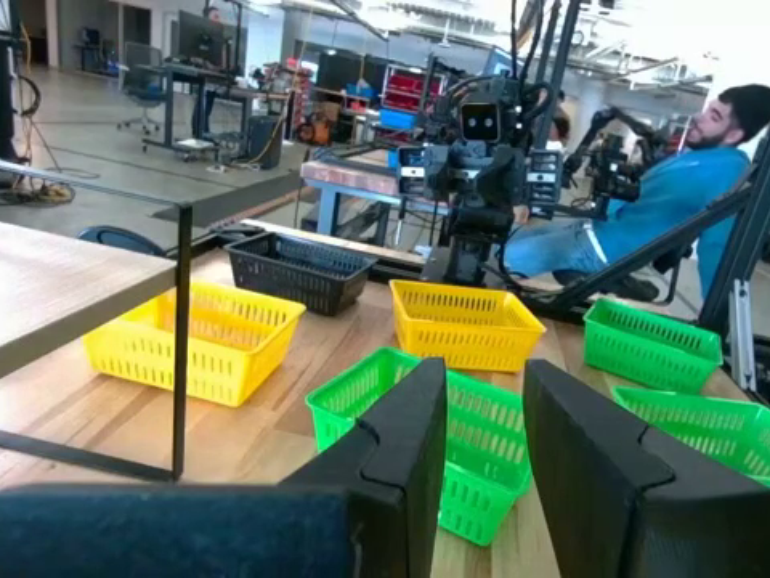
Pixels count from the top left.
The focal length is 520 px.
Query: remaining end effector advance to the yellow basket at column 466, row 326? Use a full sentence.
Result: To be level with the yellow basket at column 466, row 326, the gripper must still advance 38.7 centimeters.
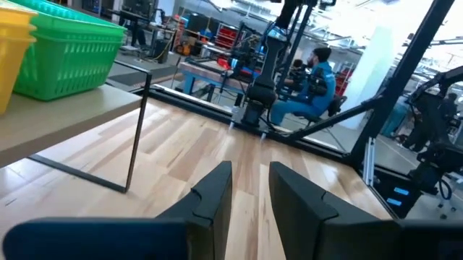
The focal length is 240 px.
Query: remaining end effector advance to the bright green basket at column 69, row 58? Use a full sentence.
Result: To be level with the bright green basket at column 69, row 58, the gripper must still advance 10.4 centimeters.
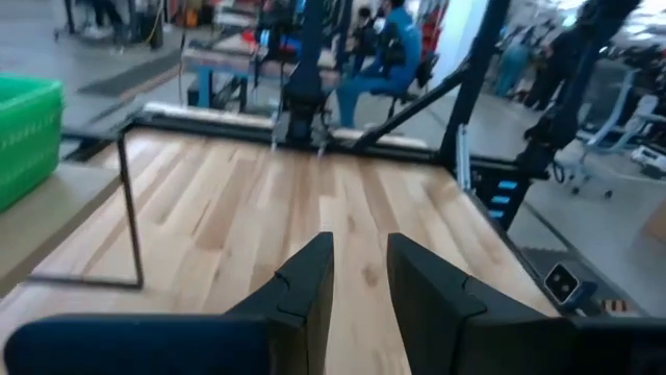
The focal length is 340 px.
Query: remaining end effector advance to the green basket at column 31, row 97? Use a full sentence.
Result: To be level with the green basket at column 31, row 97, the gripper must still advance 13.6 centimeters.
